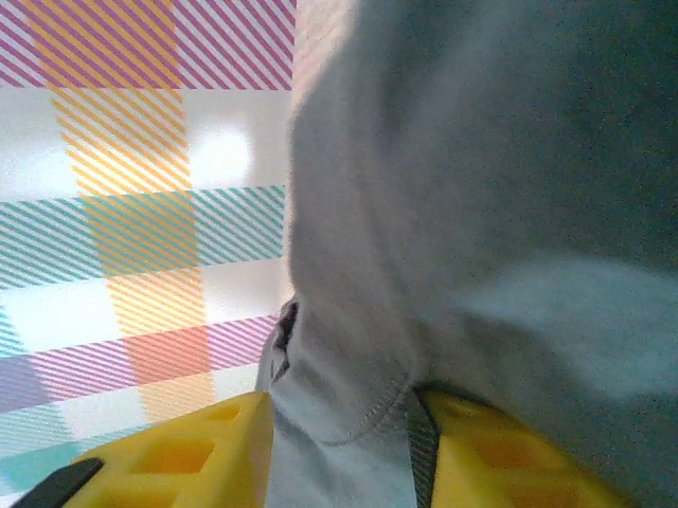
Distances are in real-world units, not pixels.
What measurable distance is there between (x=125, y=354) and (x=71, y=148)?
244 millimetres

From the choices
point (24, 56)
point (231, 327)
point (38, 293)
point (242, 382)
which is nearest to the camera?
point (24, 56)

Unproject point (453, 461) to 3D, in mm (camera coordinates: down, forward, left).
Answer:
(31, 62, -18)

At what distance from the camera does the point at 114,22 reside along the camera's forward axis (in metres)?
0.27

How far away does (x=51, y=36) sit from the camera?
269mm

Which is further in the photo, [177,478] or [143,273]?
[143,273]

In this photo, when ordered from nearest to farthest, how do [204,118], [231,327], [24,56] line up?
[24,56]
[204,118]
[231,327]

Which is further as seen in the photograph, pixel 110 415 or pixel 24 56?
pixel 110 415

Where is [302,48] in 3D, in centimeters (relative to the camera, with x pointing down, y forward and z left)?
(-14.2, 28.3, 2.2)

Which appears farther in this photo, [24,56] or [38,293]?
[38,293]

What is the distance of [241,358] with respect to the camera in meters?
0.53

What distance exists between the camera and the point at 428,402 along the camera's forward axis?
0.268 ft

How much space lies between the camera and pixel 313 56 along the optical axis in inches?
10.51

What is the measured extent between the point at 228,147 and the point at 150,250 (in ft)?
0.41

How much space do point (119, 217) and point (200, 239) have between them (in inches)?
2.88

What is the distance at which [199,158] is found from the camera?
1.149ft

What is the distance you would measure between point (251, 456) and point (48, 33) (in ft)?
1.03

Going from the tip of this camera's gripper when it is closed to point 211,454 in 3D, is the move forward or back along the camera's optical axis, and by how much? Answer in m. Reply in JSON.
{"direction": "back", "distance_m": 0.026}

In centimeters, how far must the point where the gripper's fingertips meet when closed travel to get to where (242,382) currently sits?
50.2

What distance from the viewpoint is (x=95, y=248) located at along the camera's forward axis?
371 mm

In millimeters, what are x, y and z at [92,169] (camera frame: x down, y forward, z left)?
(-68, 328, 192)

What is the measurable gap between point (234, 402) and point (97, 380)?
47.5 cm

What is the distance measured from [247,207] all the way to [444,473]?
1.157 feet

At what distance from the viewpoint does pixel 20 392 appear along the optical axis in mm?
446

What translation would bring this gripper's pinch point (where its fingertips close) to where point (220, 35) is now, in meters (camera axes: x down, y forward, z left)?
(-0.194, 0.206, 0.083)

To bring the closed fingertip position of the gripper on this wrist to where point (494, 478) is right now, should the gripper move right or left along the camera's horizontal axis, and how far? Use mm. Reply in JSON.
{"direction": "right", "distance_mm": 21}

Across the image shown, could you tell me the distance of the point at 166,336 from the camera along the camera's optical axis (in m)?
0.46
